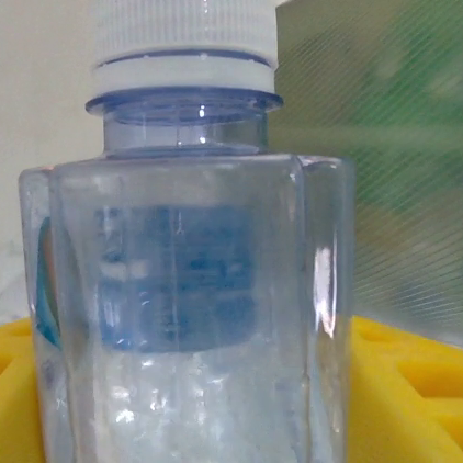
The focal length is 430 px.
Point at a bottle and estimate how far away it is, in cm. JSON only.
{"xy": [202, 253], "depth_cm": 6.0}
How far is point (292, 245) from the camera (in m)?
0.061
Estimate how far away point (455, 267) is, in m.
0.170
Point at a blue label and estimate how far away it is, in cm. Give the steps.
Location: (174, 264)
Opposite edges: (100, 280), (252, 276)
Span in the image = √((252 − 100)² + (280 − 276)²) = 152 px
Actual span ≈ 2.1 cm
Depth = focal length × actual span / span in the image = 430 × 2.1 / 152 = 5.9 cm
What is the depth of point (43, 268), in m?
0.060
